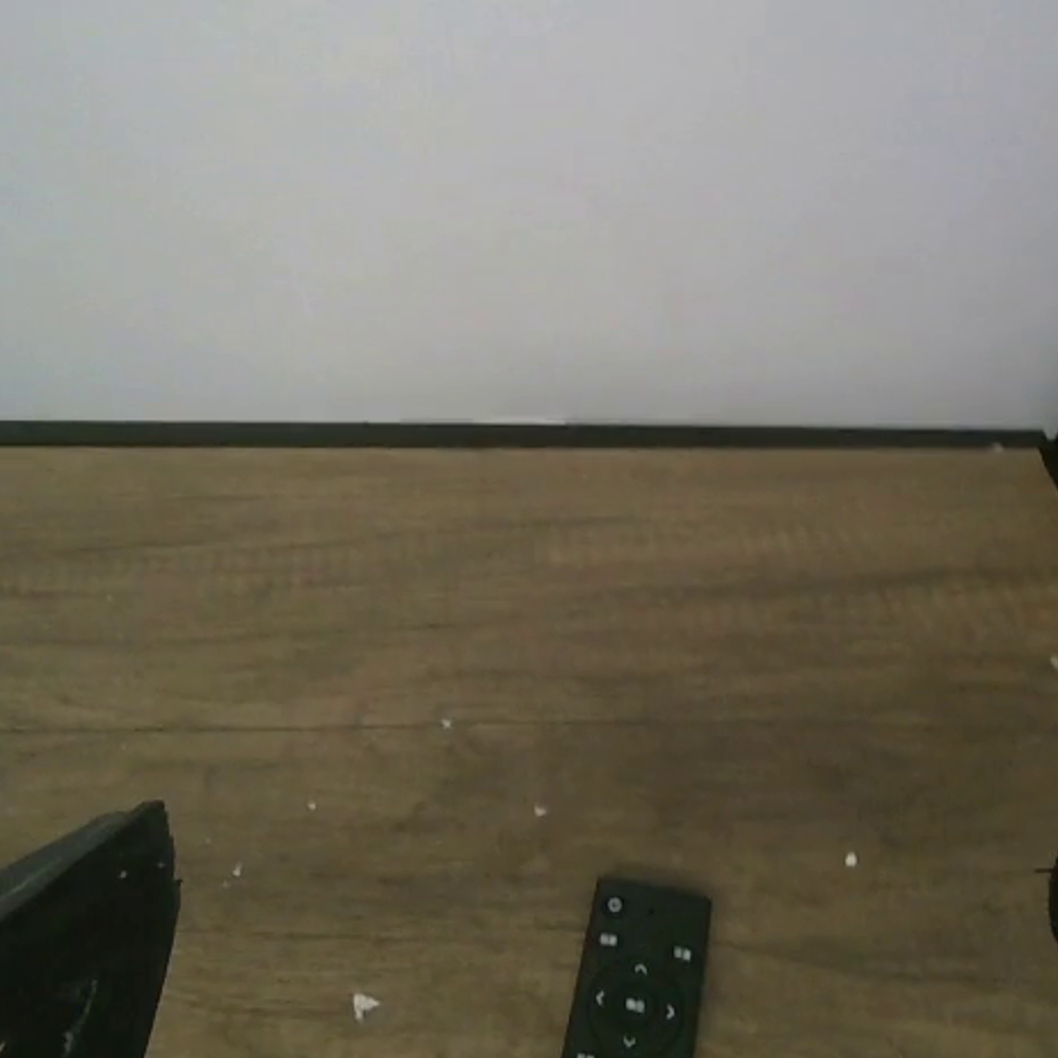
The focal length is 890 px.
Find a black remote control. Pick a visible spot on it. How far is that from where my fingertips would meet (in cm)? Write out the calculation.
Where the fingertips would meet: pixel (629, 870), depth ≈ 9.5 cm
Black remote control: pixel (643, 965), depth ≈ 28.4 cm
Ahead = object depth - fingertip depth = 28.4 - 9.5 = 18.9 cm
Right of the fingertips ≈ 0.7 cm
Down from the fingertips ≈ 9.9 cm
Straight-line distance = sqrt(ahead^2 + right^2 + down^2) = sqrt(18.9^2 + 0.7^2 + 9.9^2) = 21.3 cm
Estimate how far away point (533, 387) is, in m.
0.500
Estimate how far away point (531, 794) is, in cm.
33.8
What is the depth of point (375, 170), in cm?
40.5
